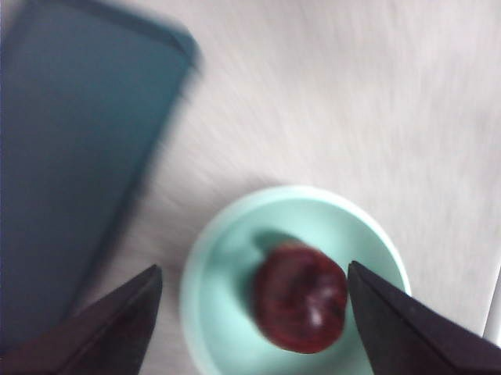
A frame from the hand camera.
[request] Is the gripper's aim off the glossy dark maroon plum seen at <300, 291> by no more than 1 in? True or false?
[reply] False.
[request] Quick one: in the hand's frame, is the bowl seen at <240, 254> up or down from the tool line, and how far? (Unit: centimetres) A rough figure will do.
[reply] Down 5 cm.
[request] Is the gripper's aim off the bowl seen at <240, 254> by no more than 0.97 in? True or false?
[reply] False.
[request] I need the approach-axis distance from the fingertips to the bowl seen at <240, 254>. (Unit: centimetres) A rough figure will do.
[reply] 10 cm.
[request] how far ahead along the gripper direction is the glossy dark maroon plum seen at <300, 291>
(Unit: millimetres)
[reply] 49 mm.
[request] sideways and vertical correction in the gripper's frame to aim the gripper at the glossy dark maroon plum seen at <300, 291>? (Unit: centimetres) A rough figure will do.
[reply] Right 2 cm and down 4 cm.
